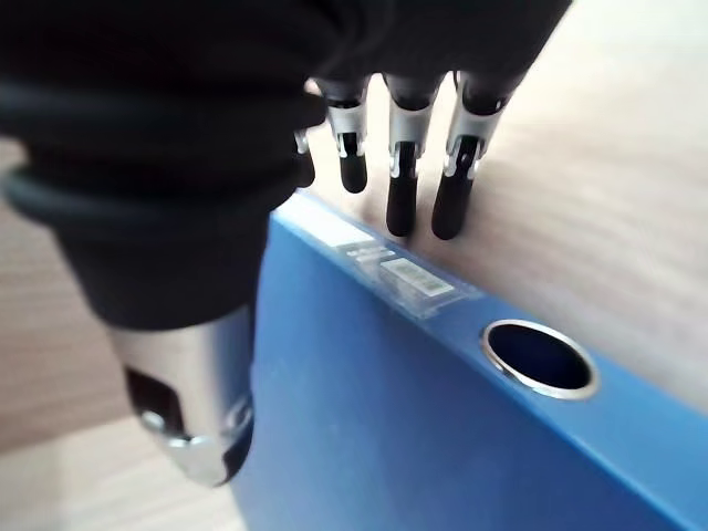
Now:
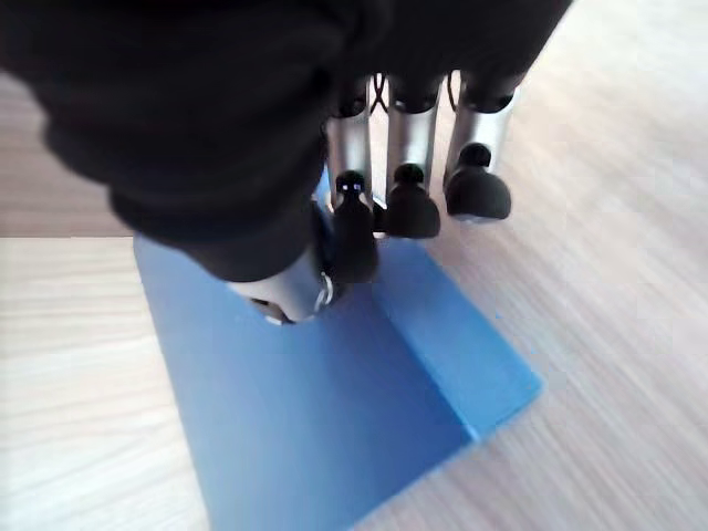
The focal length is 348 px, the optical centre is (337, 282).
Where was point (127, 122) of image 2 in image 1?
on the gripper
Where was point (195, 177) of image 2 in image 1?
on the gripper
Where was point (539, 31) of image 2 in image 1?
on the gripper
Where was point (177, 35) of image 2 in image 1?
on the gripper
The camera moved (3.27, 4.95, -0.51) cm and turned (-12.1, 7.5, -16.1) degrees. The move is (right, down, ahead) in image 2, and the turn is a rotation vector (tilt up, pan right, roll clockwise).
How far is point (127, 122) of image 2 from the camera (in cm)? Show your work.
Same point in image 1: it moves with the camera, so can't triangulate
Depth by eye ≈ 4.9 cm
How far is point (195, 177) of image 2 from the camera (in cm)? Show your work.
Same point in image 1: it moves with the camera, so can't triangulate
Depth by eye ≈ 5.8 cm
